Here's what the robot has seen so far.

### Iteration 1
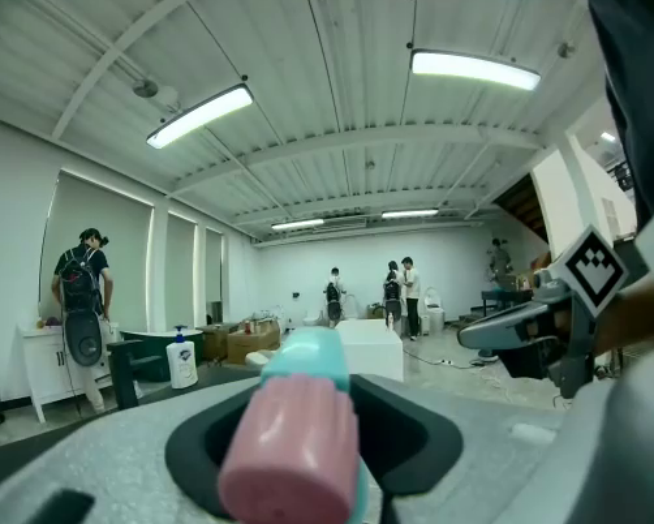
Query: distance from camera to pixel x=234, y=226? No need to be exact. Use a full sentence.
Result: The depth of pixel x=234, y=226 is 14 ft.
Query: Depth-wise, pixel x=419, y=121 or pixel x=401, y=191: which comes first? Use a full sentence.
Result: Between pixel x=419, y=121 and pixel x=401, y=191, the lens is nearest to pixel x=419, y=121.
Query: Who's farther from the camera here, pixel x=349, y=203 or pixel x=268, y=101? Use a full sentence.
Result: Of pixel x=349, y=203 and pixel x=268, y=101, the one with the larger depth is pixel x=349, y=203.

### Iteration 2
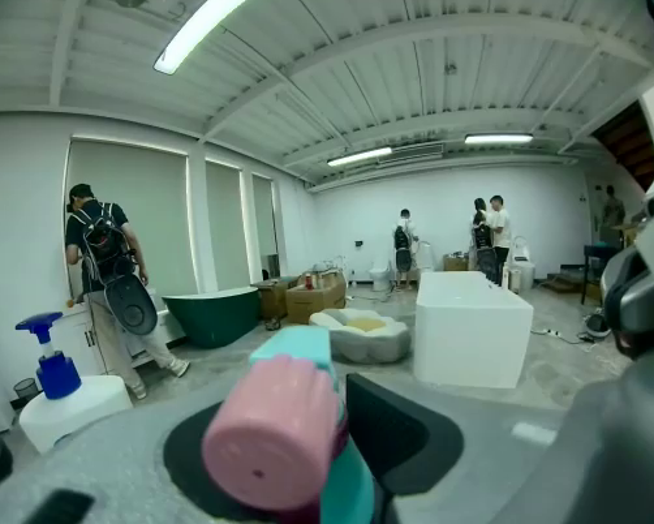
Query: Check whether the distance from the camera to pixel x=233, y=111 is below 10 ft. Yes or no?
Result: Yes
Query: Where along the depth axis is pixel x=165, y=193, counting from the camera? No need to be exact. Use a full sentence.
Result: Seen from the camera, pixel x=165, y=193 lies at a depth of 7 ft.
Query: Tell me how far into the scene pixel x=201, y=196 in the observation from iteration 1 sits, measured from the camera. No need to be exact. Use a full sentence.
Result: Looking through the camera, pixel x=201, y=196 in the observation from iteration 1 is about 11 ft away.
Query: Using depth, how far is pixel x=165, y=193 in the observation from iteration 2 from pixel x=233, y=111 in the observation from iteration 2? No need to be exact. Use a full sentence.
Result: The segment joining pixel x=165, y=193 in the observation from iteration 2 and pixel x=233, y=111 in the observation from iteration 2 has a length of 4 ft.
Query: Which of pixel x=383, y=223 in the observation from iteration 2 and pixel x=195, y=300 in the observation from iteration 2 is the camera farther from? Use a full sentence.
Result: Between pixel x=383, y=223 in the observation from iteration 2 and pixel x=195, y=300 in the observation from iteration 2, the greater distance from the camera belongs to pixel x=383, y=223 in the observation from iteration 2.
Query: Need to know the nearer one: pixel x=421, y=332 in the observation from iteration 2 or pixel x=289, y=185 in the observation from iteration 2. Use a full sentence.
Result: Between pixel x=289, y=185 in the observation from iteration 2 and pixel x=421, y=332 in the observation from iteration 2, the nearer to the camera turns out to be pixel x=421, y=332 in the observation from iteration 2.
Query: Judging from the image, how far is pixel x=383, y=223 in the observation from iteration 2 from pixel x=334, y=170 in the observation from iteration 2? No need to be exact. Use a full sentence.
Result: The distance from pixel x=383, y=223 in the observation from iteration 2 to pixel x=334, y=170 in the observation from iteration 2 is 6 ft.
